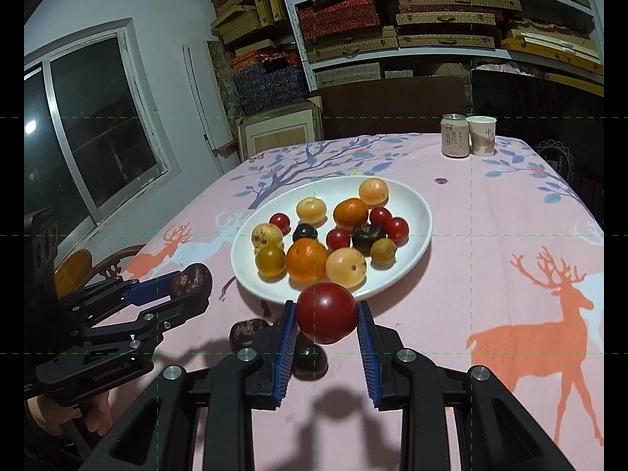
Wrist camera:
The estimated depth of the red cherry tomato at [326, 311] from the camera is 10.6 cm.
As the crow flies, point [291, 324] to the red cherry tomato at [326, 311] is 1.7 cm.
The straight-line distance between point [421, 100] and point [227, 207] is 118.2 cm.
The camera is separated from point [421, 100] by 112.3 cm.
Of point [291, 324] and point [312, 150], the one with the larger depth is point [312, 150].
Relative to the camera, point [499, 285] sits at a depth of 20.2 cm.
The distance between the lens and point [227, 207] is 51.3 cm.
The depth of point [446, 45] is 88.2 cm.
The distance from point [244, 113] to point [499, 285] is 196.7 cm.
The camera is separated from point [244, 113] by 172.9 cm.
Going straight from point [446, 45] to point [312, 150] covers 103.3 cm.
